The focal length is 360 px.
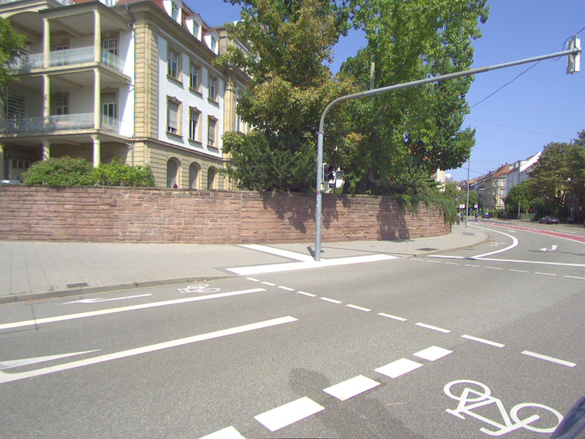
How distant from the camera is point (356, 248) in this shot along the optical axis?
50.7ft

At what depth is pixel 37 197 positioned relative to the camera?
48.1 feet

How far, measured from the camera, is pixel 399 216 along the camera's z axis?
20654 mm

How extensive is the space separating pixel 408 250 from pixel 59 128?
24546mm

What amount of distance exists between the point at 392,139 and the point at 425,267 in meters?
10.1

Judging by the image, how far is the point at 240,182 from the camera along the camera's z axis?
16.4 metres

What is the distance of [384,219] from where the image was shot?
19.9m

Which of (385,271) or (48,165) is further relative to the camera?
(48,165)

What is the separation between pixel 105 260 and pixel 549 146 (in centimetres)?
8238

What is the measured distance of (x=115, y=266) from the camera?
31.0 ft

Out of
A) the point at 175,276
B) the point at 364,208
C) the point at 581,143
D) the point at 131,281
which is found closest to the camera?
the point at 131,281

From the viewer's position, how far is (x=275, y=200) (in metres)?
16.6

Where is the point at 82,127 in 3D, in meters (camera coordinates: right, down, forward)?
(-14.16, -6.02, 24.90)

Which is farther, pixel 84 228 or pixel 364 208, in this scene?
pixel 364 208

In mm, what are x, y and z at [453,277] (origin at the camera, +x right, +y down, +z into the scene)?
(4034, 1400, 8997)

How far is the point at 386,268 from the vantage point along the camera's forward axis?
10.6 meters

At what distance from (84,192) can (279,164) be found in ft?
25.9

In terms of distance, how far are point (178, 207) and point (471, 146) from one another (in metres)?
33.4

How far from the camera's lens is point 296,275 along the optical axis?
9.30m

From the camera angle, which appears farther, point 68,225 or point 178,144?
point 178,144

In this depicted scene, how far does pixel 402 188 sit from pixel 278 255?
13.8m

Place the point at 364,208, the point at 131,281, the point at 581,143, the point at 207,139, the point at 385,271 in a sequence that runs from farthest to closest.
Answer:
the point at 581,143, the point at 207,139, the point at 364,208, the point at 385,271, the point at 131,281

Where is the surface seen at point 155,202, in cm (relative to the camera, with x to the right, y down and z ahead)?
(-567, -67, 1519)
